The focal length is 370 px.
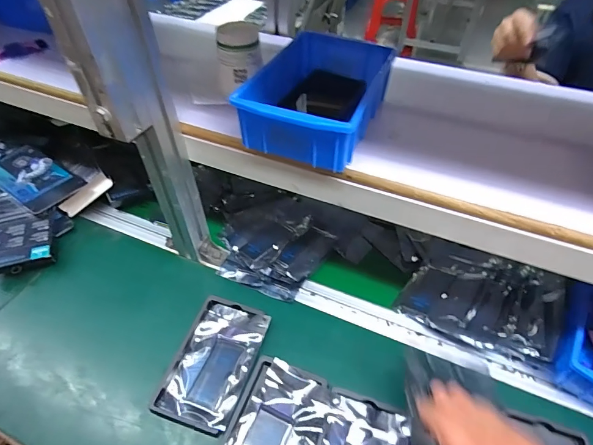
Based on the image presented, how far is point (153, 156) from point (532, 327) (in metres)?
0.529

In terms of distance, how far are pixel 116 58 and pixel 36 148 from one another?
488 mm

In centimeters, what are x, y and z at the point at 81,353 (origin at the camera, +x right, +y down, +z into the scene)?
(-28.6, 17.4, 49.1)

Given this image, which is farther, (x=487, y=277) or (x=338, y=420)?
(x=487, y=277)

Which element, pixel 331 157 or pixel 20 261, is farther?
pixel 20 261

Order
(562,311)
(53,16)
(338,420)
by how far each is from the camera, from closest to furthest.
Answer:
(53,16)
(338,420)
(562,311)

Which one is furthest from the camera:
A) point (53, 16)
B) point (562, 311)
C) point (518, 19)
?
point (518, 19)

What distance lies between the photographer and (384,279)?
1.910 feet

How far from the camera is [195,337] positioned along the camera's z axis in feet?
1.637

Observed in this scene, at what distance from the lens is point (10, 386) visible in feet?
1.478

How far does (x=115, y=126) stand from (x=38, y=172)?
14.93 inches

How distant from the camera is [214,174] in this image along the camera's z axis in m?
0.696

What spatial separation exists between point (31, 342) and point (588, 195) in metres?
0.698

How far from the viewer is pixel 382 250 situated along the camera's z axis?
1.998 feet

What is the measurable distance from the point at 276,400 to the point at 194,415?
3.82 inches

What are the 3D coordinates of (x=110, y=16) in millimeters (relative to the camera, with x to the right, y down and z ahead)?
(-162, -180, 323)

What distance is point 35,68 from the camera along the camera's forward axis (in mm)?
593

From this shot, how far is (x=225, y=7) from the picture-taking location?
1356mm

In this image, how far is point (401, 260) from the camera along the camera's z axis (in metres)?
0.596

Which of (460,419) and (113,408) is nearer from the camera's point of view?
(460,419)

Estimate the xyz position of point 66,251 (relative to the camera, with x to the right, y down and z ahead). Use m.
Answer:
(-0.367, 0.046, 0.591)

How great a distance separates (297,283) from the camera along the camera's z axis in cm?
55.5

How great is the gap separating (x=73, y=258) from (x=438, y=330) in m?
0.562
